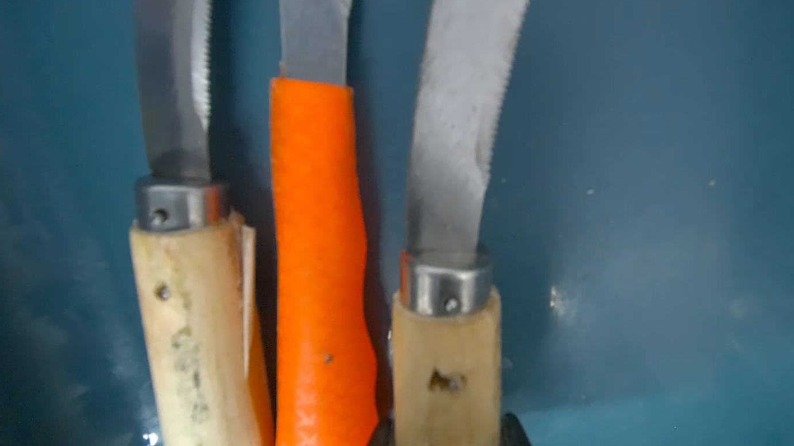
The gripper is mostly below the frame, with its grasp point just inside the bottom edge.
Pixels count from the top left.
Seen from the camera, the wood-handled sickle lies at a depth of 6.5 cm.
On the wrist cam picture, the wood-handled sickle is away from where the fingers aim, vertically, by 4.1 cm up.
